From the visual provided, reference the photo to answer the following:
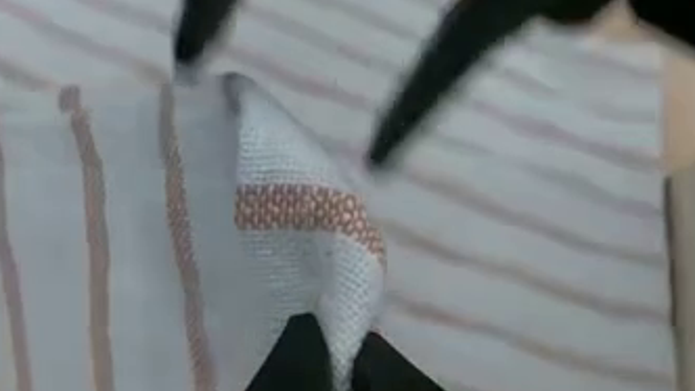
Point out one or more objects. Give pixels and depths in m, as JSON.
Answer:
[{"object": "striped towel", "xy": [103, 216], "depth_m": 0.245}]

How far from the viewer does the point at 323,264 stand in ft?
0.378

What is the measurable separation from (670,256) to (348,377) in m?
0.315

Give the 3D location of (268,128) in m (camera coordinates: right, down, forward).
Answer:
(-0.016, -0.013, 0.133)

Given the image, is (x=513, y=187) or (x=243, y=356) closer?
(x=243, y=356)

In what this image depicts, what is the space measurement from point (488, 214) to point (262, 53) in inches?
5.22

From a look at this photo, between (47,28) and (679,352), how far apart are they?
0.324m

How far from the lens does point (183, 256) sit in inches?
9.72

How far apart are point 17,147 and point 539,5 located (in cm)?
20.3

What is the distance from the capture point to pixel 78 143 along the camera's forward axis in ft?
0.840

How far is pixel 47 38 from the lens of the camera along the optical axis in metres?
0.288

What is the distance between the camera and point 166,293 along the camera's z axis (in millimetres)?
238

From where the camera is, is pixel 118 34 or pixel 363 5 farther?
pixel 363 5

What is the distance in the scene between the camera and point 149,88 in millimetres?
282

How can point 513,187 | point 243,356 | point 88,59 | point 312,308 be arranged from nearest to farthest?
point 312,308, point 243,356, point 88,59, point 513,187

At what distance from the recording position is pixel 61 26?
29.4 cm

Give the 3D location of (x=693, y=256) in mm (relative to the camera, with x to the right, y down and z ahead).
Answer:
(172, 31, 356)

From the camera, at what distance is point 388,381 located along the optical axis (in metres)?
0.084
